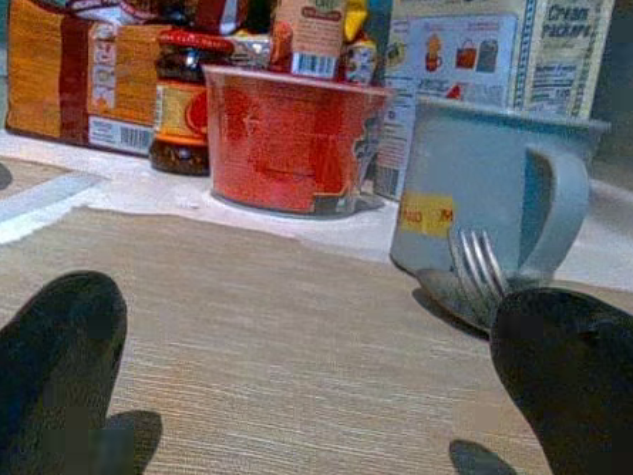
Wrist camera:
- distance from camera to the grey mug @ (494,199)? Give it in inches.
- Approximately 9.3 inches.
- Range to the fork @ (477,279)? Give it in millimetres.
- The depth is 226 millimetres.
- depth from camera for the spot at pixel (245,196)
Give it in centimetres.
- 35.7 centimetres or so.
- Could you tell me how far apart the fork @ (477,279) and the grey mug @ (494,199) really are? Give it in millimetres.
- Roughly 34 millimetres.
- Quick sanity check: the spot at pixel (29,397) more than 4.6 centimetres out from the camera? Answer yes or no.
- yes
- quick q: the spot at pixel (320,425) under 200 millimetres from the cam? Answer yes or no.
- yes
